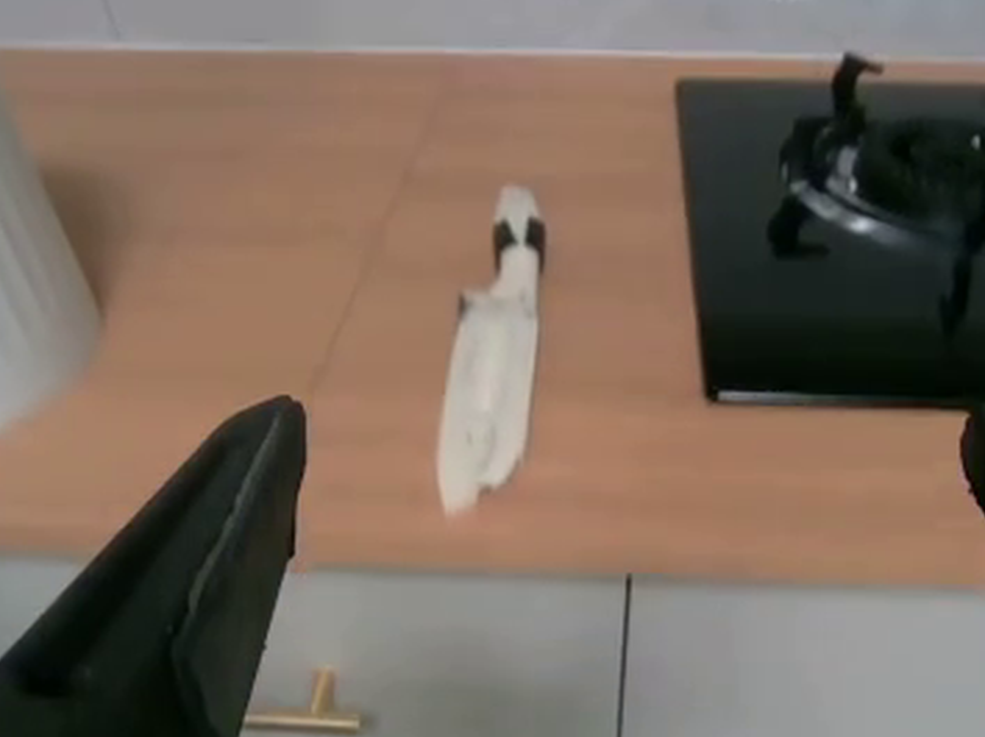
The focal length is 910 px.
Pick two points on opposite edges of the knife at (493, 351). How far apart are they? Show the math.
True span: about 4.3 cm
Edges: (455, 347), (535, 356)
Span in the image = sqrt((535 - 455)^2 + (356 - 347)^2) = 81 px
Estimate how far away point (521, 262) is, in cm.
51.4
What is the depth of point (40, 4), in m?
0.859
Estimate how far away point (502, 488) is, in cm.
41.0
